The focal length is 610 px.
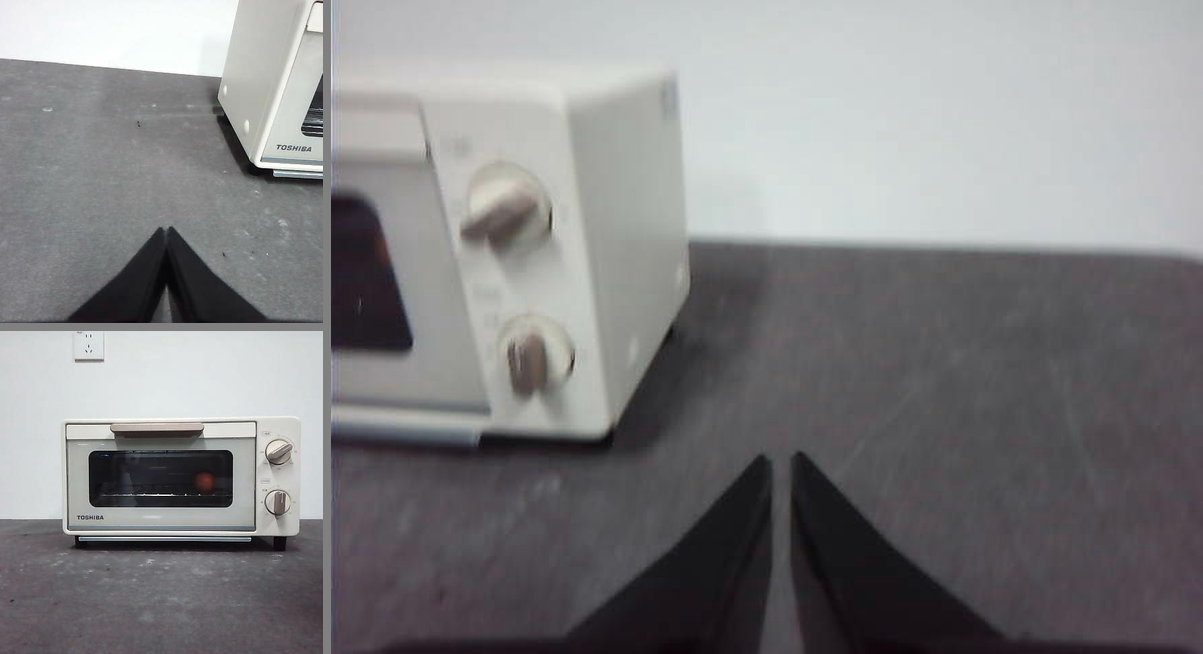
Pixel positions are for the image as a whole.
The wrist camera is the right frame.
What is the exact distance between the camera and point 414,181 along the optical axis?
27.5 centimetres

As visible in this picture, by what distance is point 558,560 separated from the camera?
287 millimetres

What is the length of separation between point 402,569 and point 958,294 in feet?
1.591

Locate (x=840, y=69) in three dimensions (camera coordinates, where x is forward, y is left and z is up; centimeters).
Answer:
(64.4, -6.5, 26.7)

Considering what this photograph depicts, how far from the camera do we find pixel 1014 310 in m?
0.561

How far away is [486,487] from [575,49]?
1.613 feet

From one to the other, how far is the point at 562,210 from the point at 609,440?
0.506 ft

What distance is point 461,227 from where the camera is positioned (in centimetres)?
26.3

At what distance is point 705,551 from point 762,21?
0.641 m

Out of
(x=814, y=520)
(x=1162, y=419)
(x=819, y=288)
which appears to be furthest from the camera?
(x=819, y=288)

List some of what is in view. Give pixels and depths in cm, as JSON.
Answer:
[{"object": "oven", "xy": [590, 259], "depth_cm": 28.6}]

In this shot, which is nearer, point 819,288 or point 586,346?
point 586,346

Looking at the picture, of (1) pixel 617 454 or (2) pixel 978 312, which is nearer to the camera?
(1) pixel 617 454

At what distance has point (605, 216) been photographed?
11.91 inches

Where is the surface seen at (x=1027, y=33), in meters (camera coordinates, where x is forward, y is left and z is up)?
(0.625, -0.253, 0.296)

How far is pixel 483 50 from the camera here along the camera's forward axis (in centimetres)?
64.8

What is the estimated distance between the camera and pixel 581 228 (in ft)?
0.904

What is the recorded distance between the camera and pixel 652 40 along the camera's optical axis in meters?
0.638
